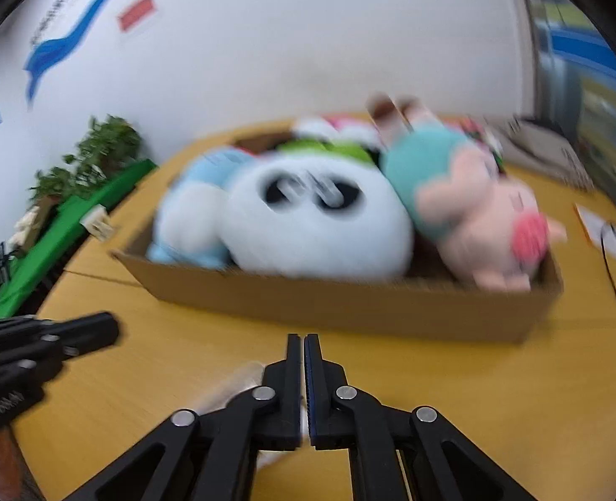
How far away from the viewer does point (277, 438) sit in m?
0.065

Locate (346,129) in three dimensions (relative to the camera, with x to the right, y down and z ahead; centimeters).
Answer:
(4.0, -12.6, 24.6)

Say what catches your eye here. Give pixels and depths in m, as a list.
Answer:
- case (238, 383): 0.197 m

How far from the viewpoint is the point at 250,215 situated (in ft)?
0.601

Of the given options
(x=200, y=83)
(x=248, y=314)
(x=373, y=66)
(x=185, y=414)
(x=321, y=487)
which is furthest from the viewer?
(x=200, y=83)

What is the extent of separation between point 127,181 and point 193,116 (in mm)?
457

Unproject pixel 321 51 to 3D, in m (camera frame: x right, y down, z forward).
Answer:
(0.052, -0.658, 0.666)

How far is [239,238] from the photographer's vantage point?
189 millimetres

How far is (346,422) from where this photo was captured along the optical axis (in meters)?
0.069

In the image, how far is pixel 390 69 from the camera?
2.150 ft

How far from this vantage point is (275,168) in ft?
0.643

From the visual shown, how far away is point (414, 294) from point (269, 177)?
13.3 cm

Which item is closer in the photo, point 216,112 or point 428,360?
point 428,360

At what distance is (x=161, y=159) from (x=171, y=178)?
0.623m

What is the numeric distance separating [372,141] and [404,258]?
0.122m

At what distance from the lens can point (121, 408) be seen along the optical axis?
7.17 inches

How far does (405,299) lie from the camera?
161 millimetres

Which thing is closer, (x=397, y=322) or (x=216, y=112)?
(x=397, y=322)
